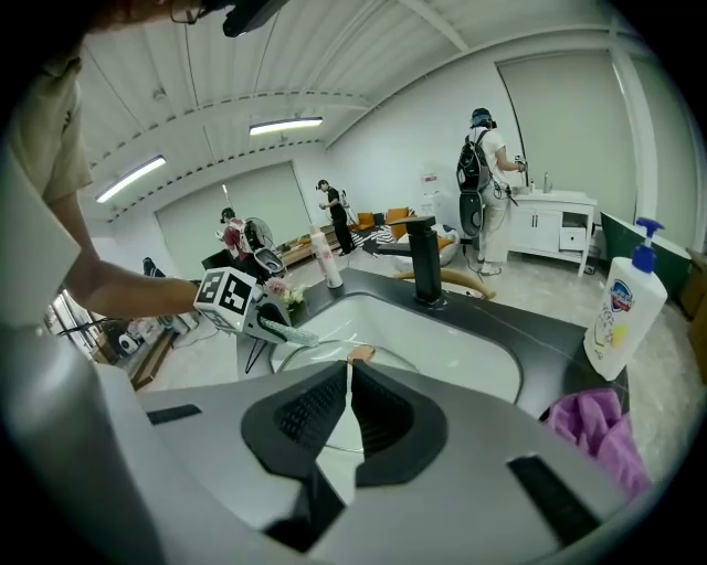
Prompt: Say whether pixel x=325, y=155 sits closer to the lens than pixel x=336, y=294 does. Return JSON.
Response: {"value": false}

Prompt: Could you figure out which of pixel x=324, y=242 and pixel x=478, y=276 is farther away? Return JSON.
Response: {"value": "pixel x=478, y=276"}

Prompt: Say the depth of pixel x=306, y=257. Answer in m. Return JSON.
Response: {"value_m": 4.29}

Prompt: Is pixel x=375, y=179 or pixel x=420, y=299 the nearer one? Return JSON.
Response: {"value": "pixel x=420, y=299"}

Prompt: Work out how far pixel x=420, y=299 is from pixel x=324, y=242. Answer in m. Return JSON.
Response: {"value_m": 0.32}

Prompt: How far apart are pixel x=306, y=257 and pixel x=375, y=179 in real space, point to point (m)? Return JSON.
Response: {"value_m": 2.54}

